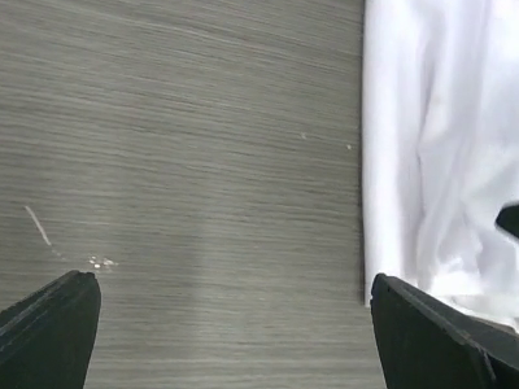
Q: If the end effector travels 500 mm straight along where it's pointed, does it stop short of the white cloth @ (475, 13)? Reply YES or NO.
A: NO.
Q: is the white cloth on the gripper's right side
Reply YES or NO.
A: YES.
